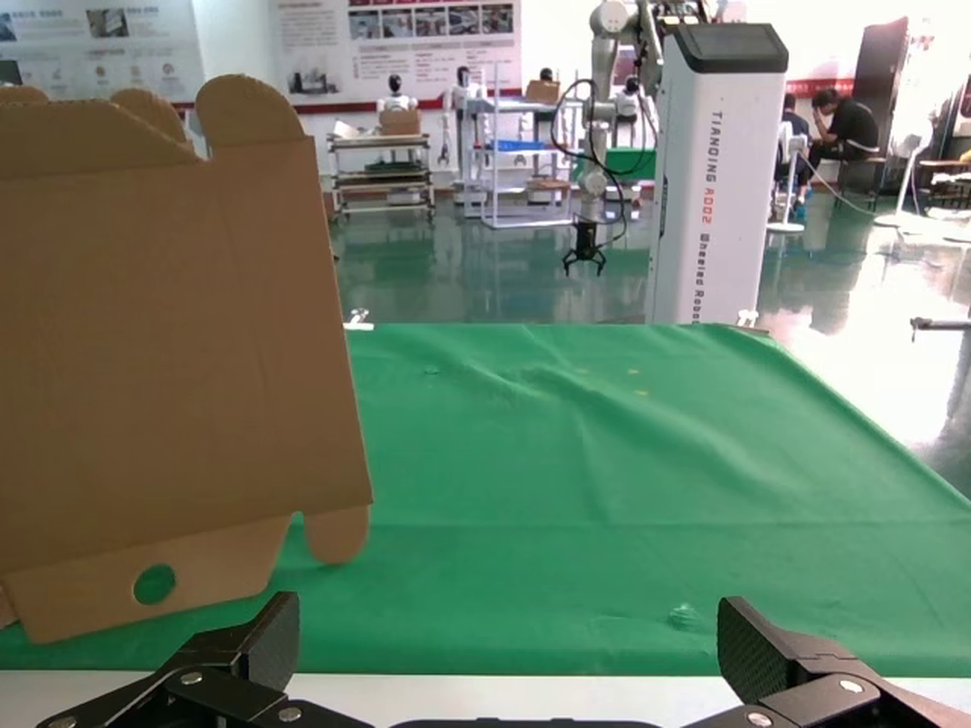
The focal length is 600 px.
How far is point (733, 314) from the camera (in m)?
1.460
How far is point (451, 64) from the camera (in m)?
4.735
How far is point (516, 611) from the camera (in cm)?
34.0
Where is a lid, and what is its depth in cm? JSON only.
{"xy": [169, 349], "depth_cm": 29.9}
